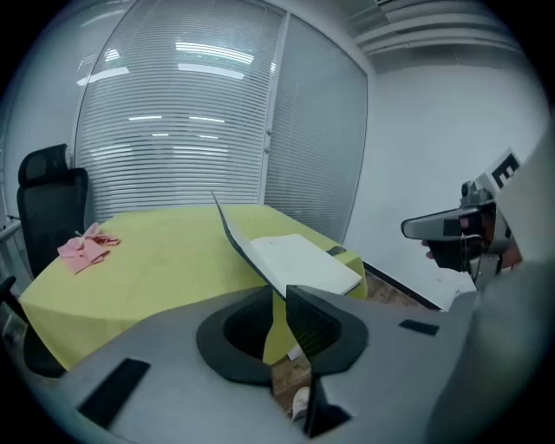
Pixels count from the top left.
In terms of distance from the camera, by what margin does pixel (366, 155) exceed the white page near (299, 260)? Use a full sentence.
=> The front-to-back separation from the white page near (299, 260) back to pixel (366, 155) is 88.6 cm.
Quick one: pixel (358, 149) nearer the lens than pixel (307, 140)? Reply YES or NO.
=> NO
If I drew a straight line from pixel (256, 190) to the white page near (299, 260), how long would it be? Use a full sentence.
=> Pixel (256, 190) and the white page near (299, 260) sit about 57.5 cm from each other.
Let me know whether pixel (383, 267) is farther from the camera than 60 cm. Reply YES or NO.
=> YES
